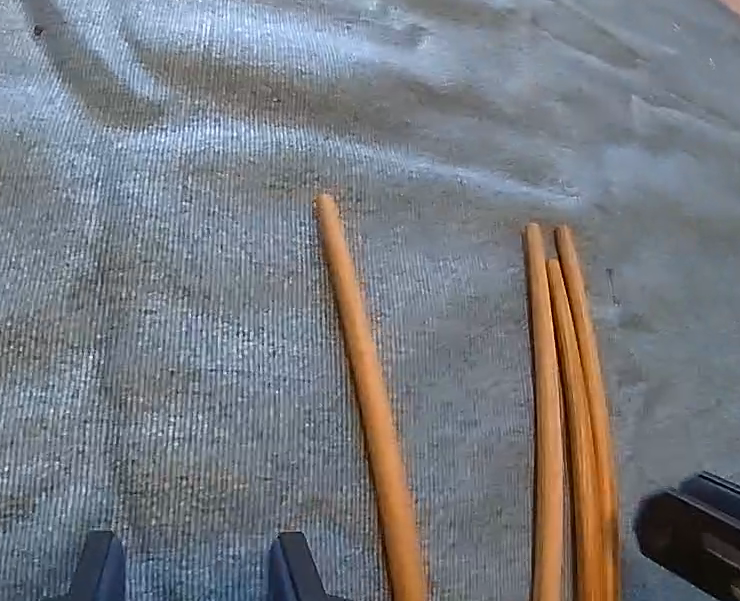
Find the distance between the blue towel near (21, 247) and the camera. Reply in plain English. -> The z-distance from the camera to the blue towel near (21, 247) is 13.0 cm.
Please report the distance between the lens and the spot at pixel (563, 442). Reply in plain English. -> Relative to the camera, the spot at pixel (563, 442) sits at a depth of 16.7 cm.
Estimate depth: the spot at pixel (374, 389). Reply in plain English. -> The spot at pixel (374, 389) appears at a camera distance of 14.8 cm.
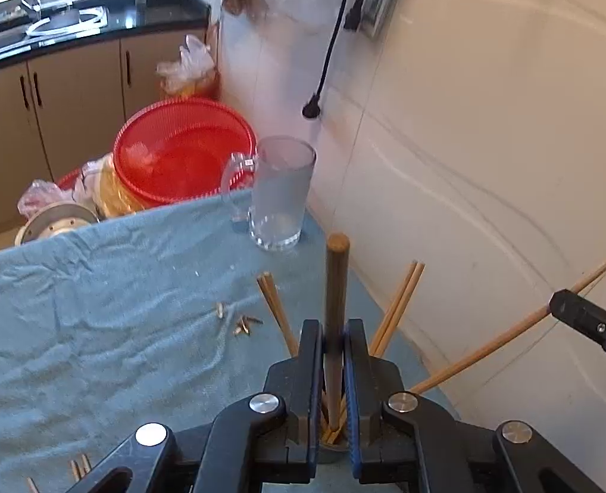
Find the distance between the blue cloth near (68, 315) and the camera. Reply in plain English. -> The z-distance from the camera to the blue cloth near (68, 315) is 40.3 cm.
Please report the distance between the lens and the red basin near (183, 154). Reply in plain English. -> Relative to the camera, the red basin near (183, 154) sits at a depth of 90.5 cm.
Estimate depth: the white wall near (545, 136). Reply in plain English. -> The white wall near (545, 136) appears at a camera distance of 32.9 cm.
